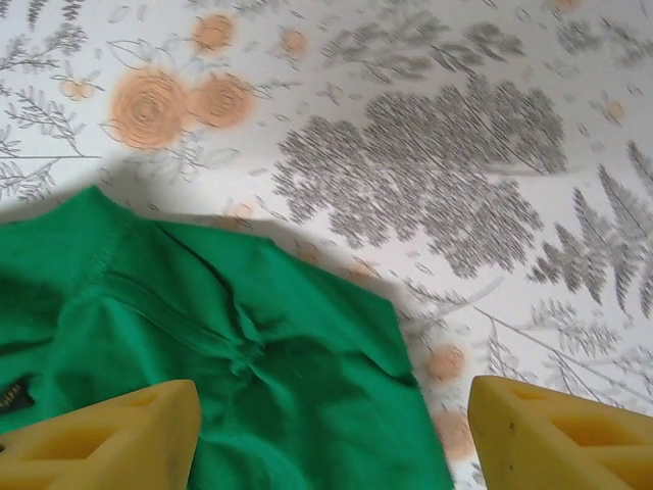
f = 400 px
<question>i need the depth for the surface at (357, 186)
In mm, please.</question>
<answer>215 mm</answer>
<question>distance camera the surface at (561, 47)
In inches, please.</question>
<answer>8.3 in</answer>
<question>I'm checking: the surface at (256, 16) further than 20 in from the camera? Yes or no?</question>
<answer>no</answer>
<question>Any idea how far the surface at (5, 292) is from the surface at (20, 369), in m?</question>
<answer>0.039 m</answer>
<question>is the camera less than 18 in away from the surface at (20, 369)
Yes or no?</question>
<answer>yes</answer>
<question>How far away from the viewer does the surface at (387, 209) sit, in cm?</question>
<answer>21.5 cm</answer>
